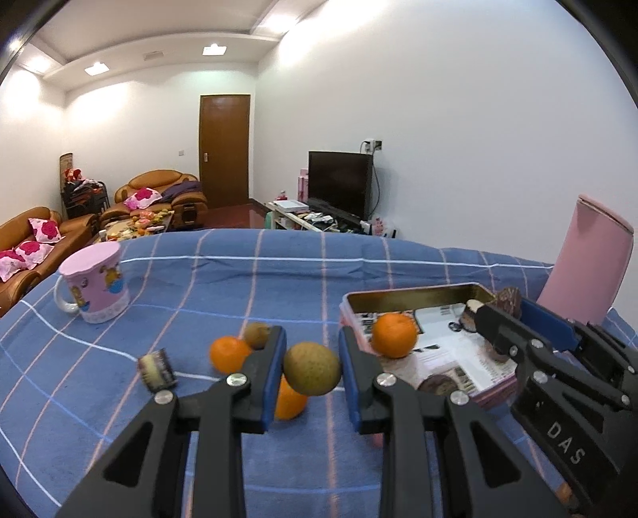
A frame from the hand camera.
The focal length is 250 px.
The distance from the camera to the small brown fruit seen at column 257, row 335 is 22.3cm.
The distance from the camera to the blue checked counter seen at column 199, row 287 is 30.4cm.
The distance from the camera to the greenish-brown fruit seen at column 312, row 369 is 9.7cm.
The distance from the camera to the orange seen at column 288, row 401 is 15.6cm.
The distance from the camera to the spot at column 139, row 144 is 280.9cm.
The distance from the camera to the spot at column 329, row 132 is 191.3cm.
